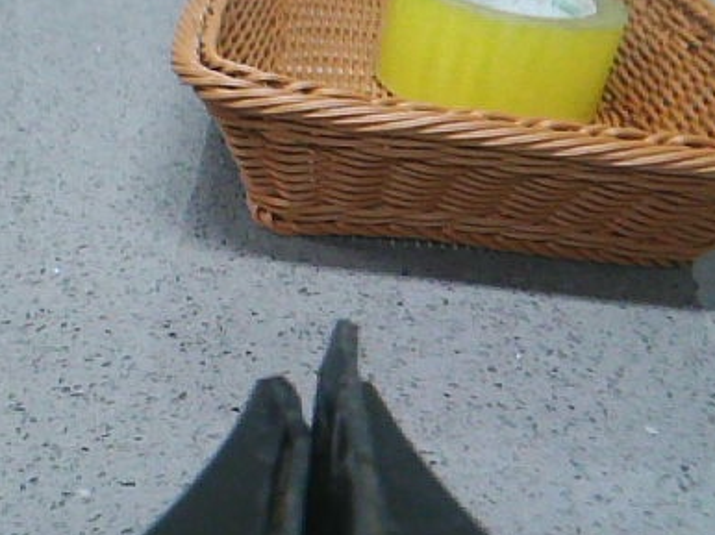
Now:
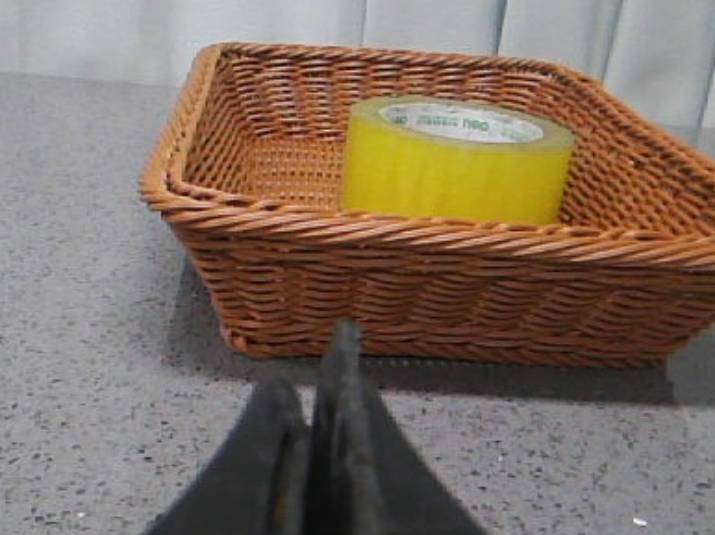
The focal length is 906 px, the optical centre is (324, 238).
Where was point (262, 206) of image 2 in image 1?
[297, 88]
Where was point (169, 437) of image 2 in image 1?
[193, 314]
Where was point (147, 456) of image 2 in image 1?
[171, 332]
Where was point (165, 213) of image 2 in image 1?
[197, 88]
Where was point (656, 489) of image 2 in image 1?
[670, 397]
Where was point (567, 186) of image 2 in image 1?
[614, 63]
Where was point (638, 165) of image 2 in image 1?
[691, 49]
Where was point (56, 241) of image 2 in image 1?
[83, 91]
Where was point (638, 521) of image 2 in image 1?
[649, 428]
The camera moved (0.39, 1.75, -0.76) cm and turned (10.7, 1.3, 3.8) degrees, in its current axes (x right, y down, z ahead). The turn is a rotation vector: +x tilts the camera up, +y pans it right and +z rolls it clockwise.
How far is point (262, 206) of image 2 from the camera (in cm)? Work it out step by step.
Match in image 1: (297, 88)
Lens distortion: small
With the camera's turn undone = (297, 88) rotated by (-10.7, -1.3, -3.8) degrees = (273, 261)
Shift in y = 261 - 206 = 55 px
Pixels from centre = 261 - 238 = 23 px
Depth = (focal length · move down - pixels from centre · move ahead) / shift = (906 · 1.75 - 23 · (-0.76)) / 55 = (1585.5 - (-17.48)) / 55 = 1602.98 / 55 = 29.1 cm
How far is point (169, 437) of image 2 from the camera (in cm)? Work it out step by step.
Match in image 1: (193, 314)
Lens distortion: small
With the camera's turn undone = (193, 314) rotated by (-10.7, -1.3, -3.8) degrees = (178, 499)
Shift in y = 499 - 437 = 62 px
Pixels from centre = 499 - 238 = 261 px
Depth = (focal length · move down - pixels from centre · move ahead) / shift = (906 · 1.75 - 261 · (-0.76)) / 62 = (1585.5 - (-198.36)) / 62 = 1783.86 / 62 = 28.8 cm
